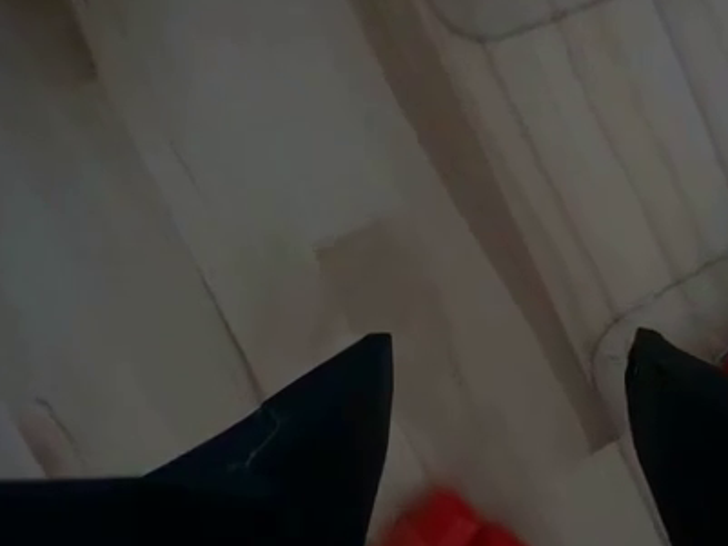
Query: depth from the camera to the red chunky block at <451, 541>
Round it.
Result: About 10 inches.
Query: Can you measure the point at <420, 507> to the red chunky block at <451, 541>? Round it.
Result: approx 1 inch
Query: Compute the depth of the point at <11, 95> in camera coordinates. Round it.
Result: 10 inches or so.
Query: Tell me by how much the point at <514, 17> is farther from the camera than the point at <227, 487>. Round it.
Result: Something like 8 inches.
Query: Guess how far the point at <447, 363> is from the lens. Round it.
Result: Around 11 inches.
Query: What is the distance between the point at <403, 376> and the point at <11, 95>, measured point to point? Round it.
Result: I get 8 inches.
